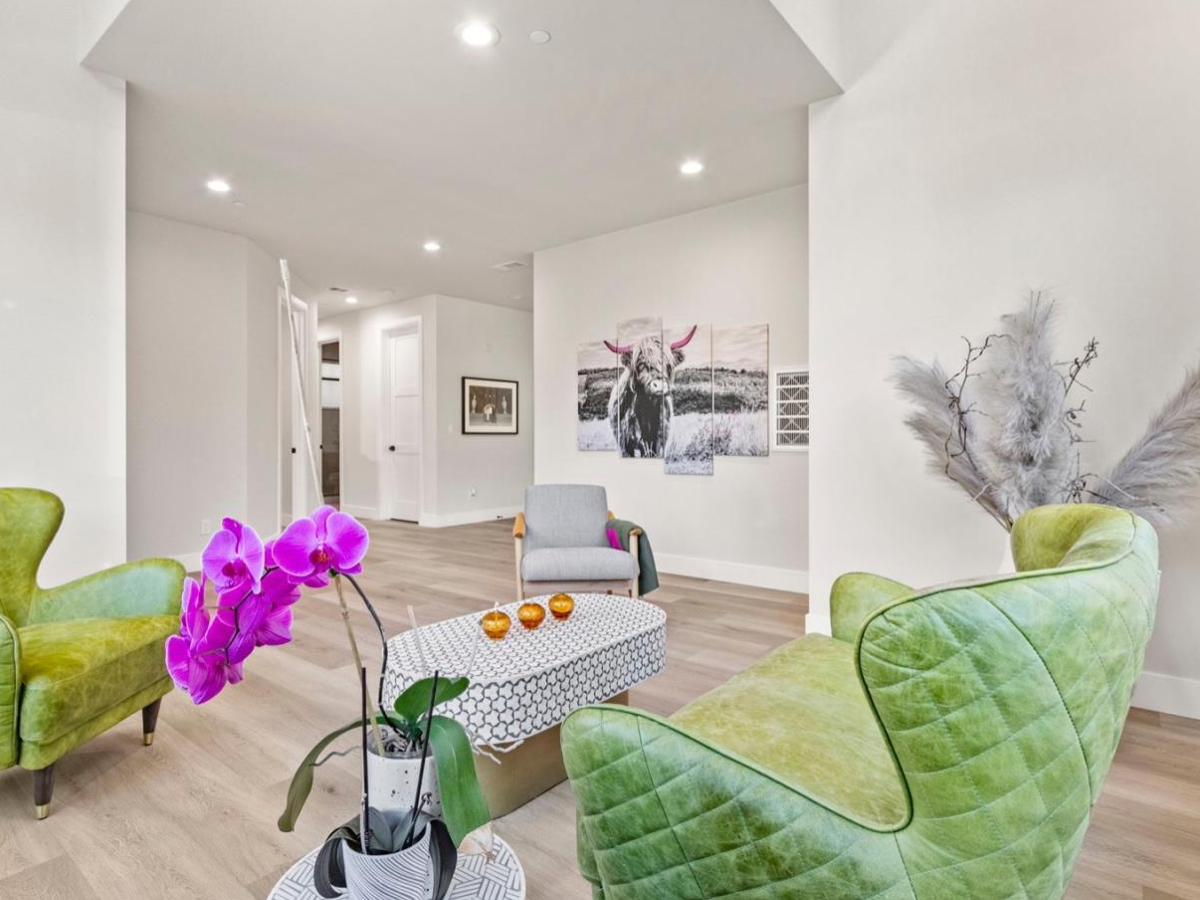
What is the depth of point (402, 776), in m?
0.845
